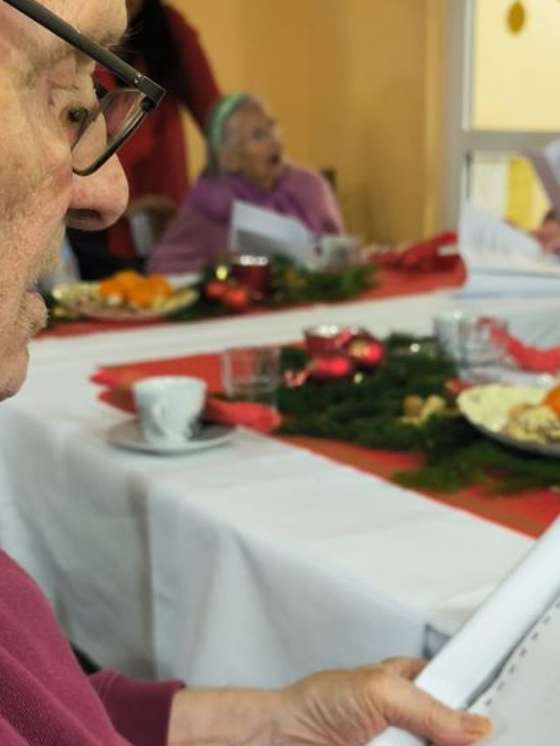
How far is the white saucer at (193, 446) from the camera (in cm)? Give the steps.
Edges: (107, 438), (232, 440)
Physical size ≈ 16.3 cm
Size in pixels = √((232 - 107)² + (440 - 438)²) = 125 px
Focal length ≈ 1170 px
Distance from the camera = focal length · physical size / size in pixels = 1170 · 16.3 / 125 = 152.6 cm
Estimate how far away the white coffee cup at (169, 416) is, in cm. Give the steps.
Edges: (132, 395), (206, 395)
Physical size ≈ 9.5 cm
Size in pixels = 206 - 132 = 74 px
Distance from the camera = focal length · physical size / size in pixels = 1170 · 9.5 / 74 = 150.2 cm
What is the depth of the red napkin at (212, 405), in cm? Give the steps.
Edges: (93, 382), (278, 413)
Physical size ≈ 25.1 cm
Size in pixels = √((278 - 93)² + (413 - 382)²) = 188 px
Distance from the camera = focal length · physical size / size in pixels = 1170 · 25.1 / 188 = 156.2 cm
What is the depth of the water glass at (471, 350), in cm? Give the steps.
Edges: (437, 341), (506, 341)
Physical size ≈ 10.5 cm
Size in pixels = 506 - 437 = 69 px
Distance from the camera = focal length · physical size / size in pixels = 1170 · 10.5 / 69 = 178.0 cm
